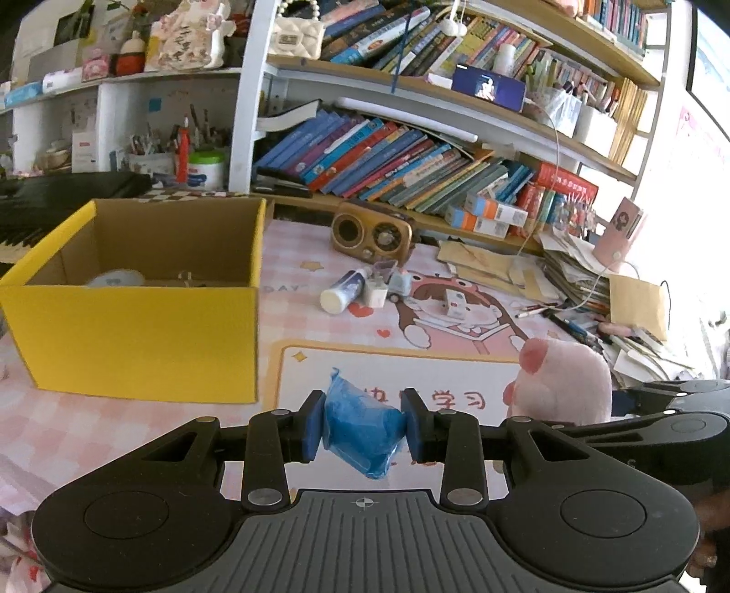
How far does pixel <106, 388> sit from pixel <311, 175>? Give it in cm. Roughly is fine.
around 59 centimetres

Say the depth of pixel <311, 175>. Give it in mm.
around 681 millimetres

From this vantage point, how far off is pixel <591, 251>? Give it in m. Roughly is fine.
around 0.65 metres

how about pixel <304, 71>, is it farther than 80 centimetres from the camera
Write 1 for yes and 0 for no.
0

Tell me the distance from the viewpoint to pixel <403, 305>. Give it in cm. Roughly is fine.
around 47 centimetres

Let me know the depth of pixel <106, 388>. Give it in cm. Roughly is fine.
around 23 centimetres

